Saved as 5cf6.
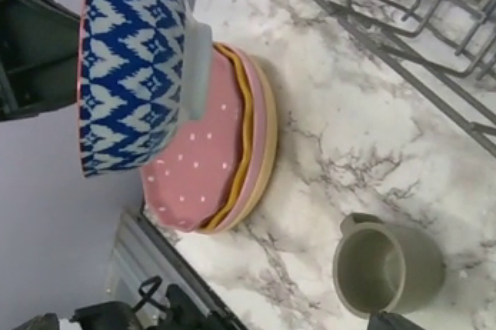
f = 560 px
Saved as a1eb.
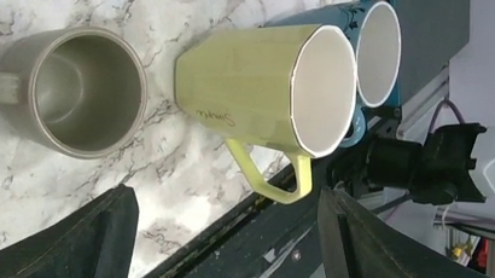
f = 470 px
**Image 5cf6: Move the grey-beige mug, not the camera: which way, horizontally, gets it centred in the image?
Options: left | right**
left

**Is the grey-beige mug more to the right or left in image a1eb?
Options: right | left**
left

